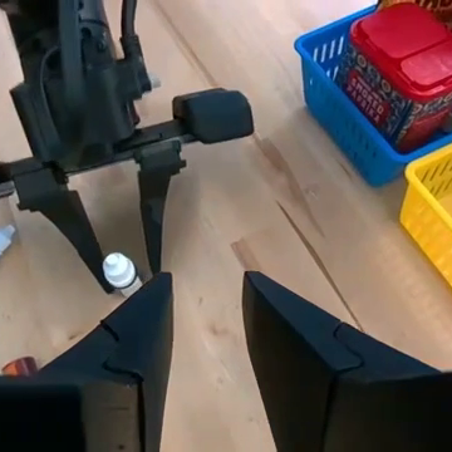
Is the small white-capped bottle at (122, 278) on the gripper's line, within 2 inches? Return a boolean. false
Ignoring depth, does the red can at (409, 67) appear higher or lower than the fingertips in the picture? higher
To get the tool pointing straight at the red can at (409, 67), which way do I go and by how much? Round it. right by 4 inches, up by 2 inches
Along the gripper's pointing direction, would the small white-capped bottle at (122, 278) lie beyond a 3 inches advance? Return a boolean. true
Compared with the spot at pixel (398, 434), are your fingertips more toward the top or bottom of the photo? top
